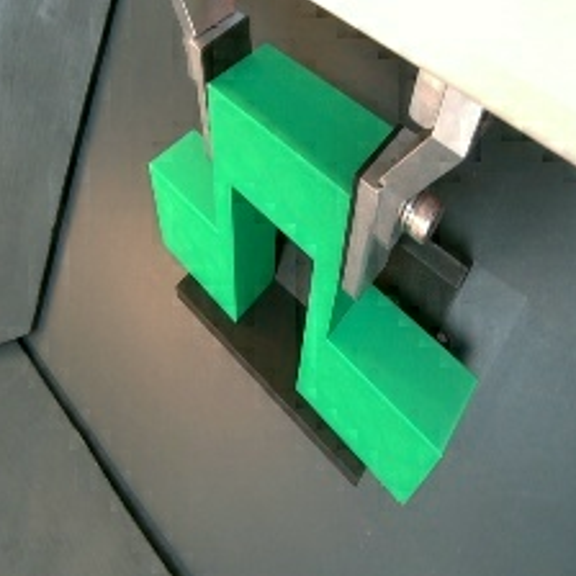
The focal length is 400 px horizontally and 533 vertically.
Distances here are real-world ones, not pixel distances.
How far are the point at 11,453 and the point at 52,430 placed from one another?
1.25 inches

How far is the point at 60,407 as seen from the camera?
32.2 cm

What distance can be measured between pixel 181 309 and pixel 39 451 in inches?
6.11

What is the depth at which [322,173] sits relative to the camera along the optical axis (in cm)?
12.0

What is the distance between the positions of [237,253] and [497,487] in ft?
0.475

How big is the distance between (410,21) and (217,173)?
101mm

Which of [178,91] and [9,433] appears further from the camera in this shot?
[9,433]

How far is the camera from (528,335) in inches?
7.10

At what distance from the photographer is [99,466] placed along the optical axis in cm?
30.4

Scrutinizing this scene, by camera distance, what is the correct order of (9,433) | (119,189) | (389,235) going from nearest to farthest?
1. (389,235)
2. (119,189)
3. (9,433)

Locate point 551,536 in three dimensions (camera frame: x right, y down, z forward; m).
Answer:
(0.116, 0.082, 0.181)

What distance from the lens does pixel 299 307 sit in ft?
0.719

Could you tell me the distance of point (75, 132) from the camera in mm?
291

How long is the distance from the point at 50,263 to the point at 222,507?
0.697 ft

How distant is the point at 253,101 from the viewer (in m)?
0.134

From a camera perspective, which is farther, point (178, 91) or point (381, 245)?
point (178, 91)

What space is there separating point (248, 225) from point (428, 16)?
0.120 metres

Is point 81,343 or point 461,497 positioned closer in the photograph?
point 461,497

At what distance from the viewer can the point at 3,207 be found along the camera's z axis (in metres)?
0.295

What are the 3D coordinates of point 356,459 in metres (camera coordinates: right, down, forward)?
(0.031, 0.058, 0.184)

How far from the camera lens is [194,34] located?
0.429 ft

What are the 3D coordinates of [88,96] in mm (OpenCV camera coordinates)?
(-151, -109, 295)

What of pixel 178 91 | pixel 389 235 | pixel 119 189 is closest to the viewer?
pixel 389 235
